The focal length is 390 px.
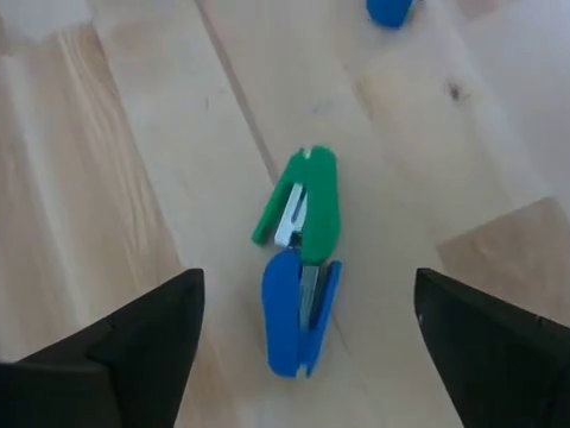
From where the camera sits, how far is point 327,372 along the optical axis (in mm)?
132

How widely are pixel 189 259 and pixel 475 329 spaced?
98mm

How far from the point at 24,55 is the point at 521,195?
209 millimetres

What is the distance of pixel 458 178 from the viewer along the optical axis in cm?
14.2

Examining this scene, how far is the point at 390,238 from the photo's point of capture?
0.139m

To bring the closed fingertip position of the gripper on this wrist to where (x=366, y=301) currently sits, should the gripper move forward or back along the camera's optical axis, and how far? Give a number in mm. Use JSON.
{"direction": "forward", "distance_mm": 26}

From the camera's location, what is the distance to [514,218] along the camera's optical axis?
13.8 centimetres

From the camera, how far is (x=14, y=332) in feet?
0.464

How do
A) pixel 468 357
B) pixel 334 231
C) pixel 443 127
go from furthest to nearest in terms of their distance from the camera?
pixel 443 127, pixel 334 231, pixel 468 357

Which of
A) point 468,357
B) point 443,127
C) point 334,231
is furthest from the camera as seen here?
point 443,127

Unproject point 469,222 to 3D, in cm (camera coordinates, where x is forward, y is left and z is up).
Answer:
(13.9, -6.6, -0.3)

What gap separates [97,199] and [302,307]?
0.090m

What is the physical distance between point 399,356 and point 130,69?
15.3 centimetres

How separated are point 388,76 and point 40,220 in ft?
0.485

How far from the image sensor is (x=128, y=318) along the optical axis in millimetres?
73

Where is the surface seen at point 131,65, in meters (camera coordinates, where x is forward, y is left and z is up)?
(0.159, 0.064, 0.062)

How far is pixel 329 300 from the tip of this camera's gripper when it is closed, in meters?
0.019

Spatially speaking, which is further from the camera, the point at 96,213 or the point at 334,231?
the point at 96,213

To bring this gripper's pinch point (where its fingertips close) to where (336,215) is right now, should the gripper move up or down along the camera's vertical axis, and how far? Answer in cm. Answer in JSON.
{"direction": "up", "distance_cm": 2.0}

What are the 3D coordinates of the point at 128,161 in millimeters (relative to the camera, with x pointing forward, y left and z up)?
(151, 62, 21)

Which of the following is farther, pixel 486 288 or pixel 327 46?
pixel 327 46

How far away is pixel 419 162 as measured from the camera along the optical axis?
14.4 cm

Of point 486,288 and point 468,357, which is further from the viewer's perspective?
point 486,288

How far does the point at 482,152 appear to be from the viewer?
0.143 metres

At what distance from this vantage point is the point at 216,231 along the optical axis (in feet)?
0.471

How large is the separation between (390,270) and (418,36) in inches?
3.66

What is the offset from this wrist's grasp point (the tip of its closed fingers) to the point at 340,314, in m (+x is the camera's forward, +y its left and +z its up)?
(0.026, -0.012, -0.015)
